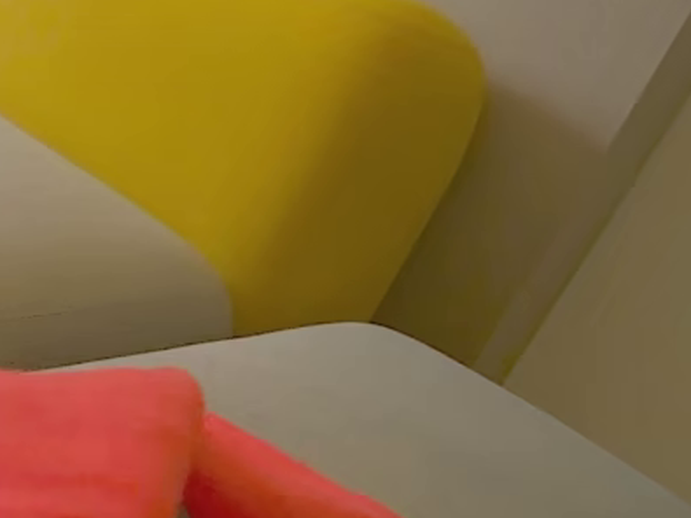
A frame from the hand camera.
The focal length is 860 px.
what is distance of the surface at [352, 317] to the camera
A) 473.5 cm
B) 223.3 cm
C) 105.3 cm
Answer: C
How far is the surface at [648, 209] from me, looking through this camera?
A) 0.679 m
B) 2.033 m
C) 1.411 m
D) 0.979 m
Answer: C
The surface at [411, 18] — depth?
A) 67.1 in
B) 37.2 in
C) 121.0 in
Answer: B
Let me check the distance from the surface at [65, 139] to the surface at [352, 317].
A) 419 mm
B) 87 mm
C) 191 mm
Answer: A
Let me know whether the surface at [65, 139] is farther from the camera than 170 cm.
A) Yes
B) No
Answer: B
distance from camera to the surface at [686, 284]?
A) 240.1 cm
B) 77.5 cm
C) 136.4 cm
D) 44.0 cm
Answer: C
